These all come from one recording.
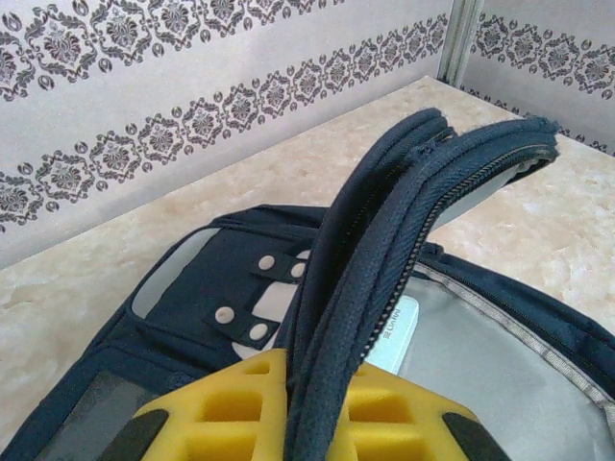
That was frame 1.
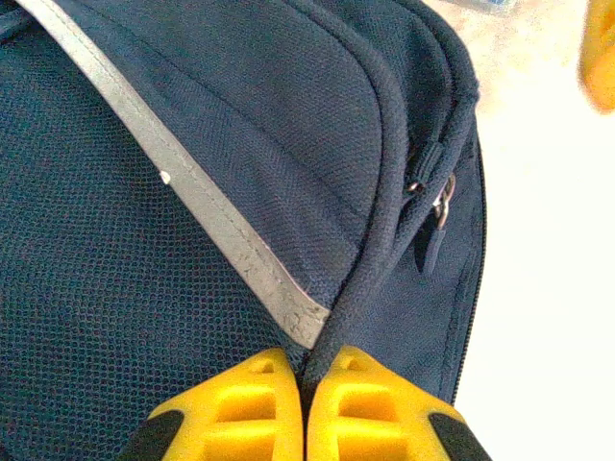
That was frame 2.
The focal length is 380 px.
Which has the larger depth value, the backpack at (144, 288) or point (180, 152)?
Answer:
backpack at (144, 288)
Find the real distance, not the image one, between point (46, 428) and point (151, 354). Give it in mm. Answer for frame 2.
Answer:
36
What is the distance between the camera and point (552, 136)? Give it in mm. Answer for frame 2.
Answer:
265
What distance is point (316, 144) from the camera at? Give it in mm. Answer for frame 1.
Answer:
585
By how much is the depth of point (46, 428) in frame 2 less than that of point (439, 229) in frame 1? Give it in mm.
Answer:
344
